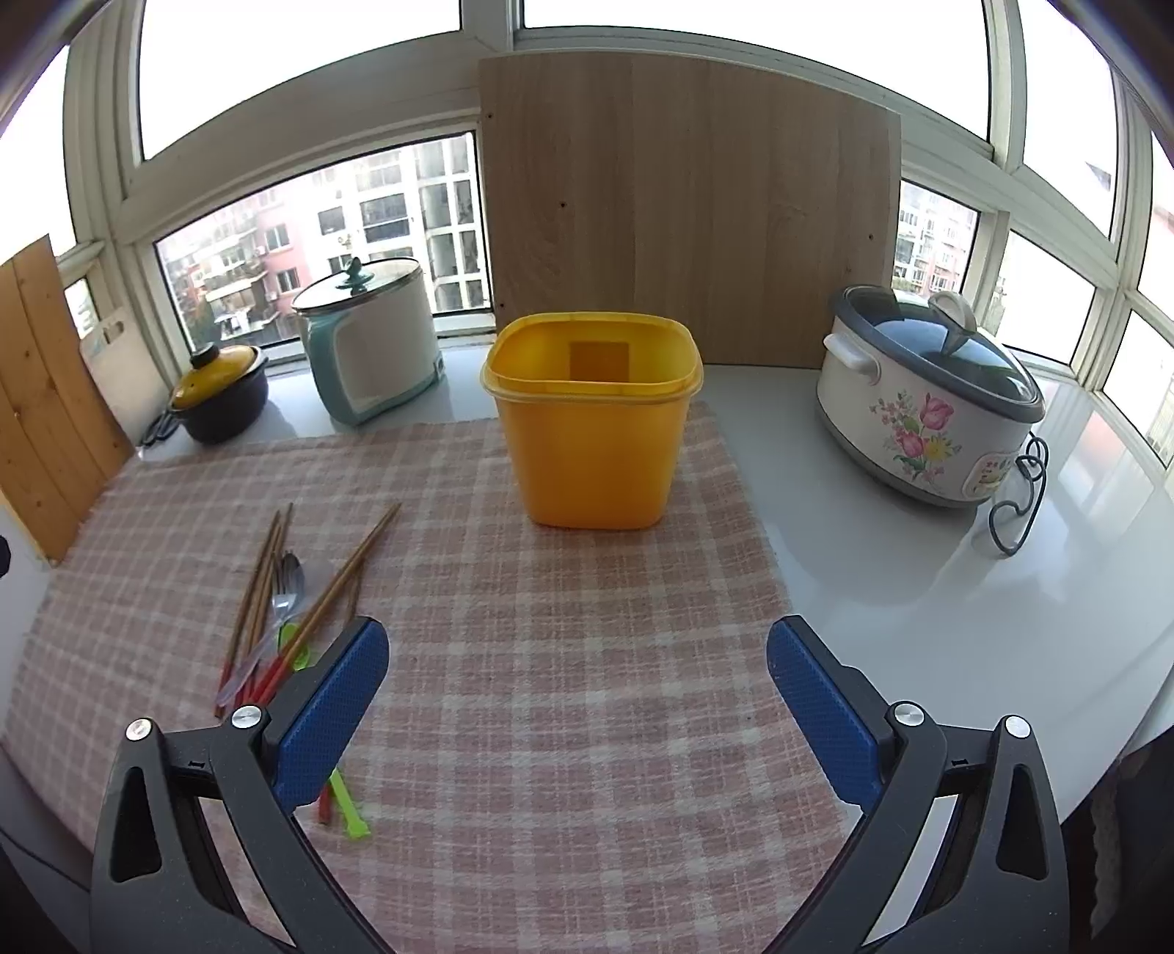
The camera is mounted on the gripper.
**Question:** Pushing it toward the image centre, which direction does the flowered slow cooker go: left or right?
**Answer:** left

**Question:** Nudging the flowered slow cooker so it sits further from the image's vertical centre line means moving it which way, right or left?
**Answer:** right

